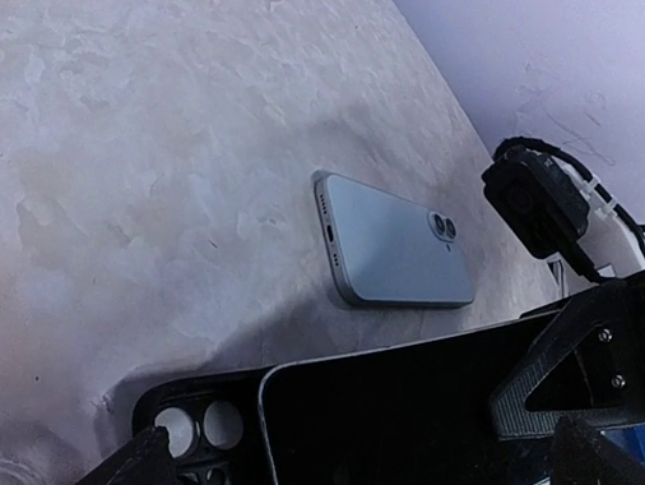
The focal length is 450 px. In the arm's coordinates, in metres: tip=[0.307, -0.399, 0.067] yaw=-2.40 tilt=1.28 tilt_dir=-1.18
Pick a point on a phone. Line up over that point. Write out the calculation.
Phone: at (394, 252)
Spot straight below the gripper: (234, 468)
Offset right in the picture ≈ 0.092 m
Offset up in the picture ≈ 0.130 m
Picture right, in the arm's axes = (cos(yaw), sin(yaw)) = (cos(-2.40), sin(-2.40)) = (-0.737, -0.675)
Picture up, in the arm's axes = (-sin(yaw), cos(yaw)) = (0.675, -0.737)
Move = offset right · picture right + offset up · picture up = 0.092 · (-0.737, -0.675) + 0.130 · (0.675, -0.737) = (0.020, -0.158) m
Goal = tip + move = (0.307, -0.399) + (0.020, -0.158) = (0.327, -0.557) m
Length of the move = √(0.020² + (-0.158)²) = 0.159 m
Lined up to begin with (within 0.02 m)? 0.159 ≥ 0.02, so no
